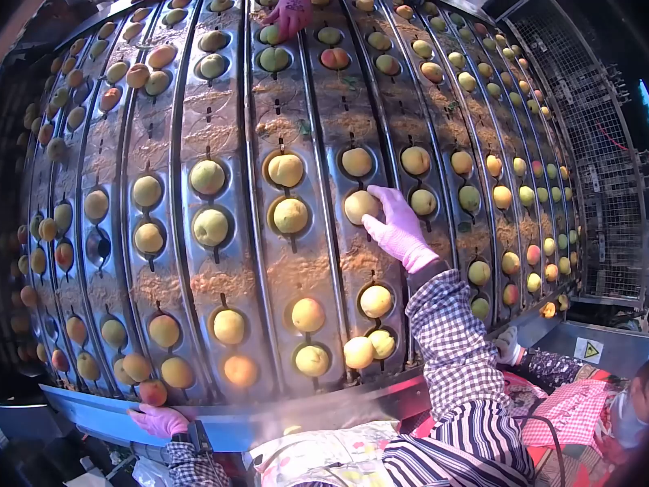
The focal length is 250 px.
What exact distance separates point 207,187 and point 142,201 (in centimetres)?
14.1

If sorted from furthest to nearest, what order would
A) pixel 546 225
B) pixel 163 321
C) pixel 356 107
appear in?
pixel 546 225 > pixel 356 107 > pixel 163 321

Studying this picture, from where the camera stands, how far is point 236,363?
40.3cm

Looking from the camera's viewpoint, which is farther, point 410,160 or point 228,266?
point 410,160

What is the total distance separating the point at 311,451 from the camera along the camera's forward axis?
31.7 cm

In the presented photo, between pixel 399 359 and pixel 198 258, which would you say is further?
pixel 399 359

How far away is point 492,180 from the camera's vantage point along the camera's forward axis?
550 millimetres

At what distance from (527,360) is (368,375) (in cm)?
47.2

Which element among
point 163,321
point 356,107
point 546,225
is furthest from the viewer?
point 546,225

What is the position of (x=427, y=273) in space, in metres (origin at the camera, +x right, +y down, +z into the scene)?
(0.154, 0.046, 0.351)

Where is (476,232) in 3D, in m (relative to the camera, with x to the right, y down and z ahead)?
(0.367, -0.024, 0.521)

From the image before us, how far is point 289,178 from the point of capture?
442 mm

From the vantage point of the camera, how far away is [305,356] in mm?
426

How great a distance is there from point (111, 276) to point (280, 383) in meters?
0.41

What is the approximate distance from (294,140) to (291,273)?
25.2cm

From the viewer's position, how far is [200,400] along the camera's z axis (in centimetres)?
39.0

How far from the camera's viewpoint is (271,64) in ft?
1.39

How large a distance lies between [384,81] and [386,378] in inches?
26.24

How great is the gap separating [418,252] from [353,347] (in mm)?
205

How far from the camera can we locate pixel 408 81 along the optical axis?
504 millimetres

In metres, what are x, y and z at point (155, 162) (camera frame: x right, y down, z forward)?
(-0.332, -0.159, 0.390)

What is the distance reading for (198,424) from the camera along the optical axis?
328mm

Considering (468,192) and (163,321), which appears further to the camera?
(468,192)
